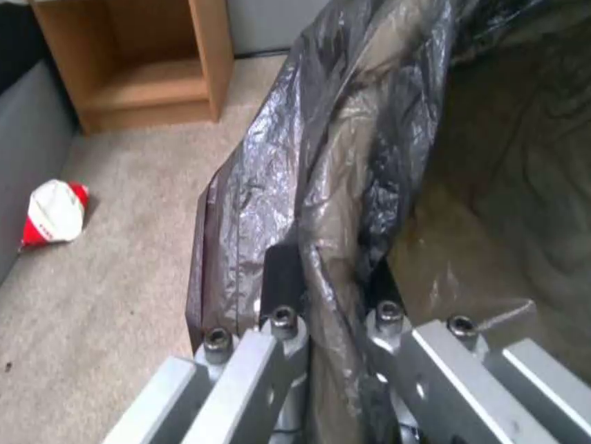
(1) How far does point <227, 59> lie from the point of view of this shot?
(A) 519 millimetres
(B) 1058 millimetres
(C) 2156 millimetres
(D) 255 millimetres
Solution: (B) 1058 millimetres
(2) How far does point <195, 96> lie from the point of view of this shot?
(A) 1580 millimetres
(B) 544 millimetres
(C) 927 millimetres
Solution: (C) 927 millimetres
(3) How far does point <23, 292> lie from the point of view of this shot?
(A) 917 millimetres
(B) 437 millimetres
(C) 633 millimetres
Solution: (C) 633 millimetres
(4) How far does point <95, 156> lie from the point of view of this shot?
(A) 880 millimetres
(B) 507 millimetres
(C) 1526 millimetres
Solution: (A) 880 millimetres
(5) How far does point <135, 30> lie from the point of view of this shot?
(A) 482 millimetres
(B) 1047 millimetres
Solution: (B) 1047 millimetres
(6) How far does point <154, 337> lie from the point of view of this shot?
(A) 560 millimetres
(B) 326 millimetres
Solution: (A) 560 millimetres
